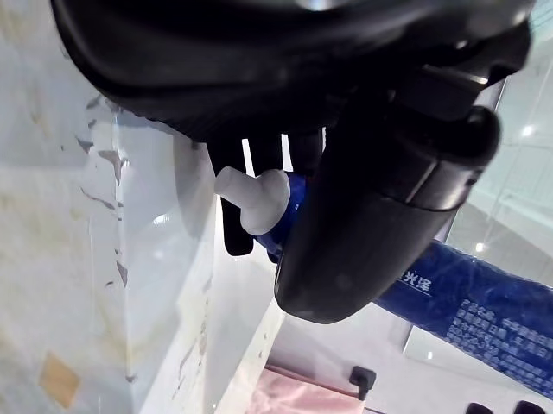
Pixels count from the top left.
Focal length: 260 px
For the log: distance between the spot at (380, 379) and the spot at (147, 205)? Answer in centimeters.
Approximately 77.4 centimeters.
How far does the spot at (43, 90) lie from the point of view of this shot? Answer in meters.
Its depth is about 0.095 meters.
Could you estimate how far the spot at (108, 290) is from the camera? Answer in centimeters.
It's roughly 11.3 centimeters from the lens.
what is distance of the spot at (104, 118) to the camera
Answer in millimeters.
It's about 91 millimeters away.
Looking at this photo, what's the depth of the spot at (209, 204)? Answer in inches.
The camera is 6.4 inches from the spot at (209, 204).
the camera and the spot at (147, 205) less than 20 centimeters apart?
yes
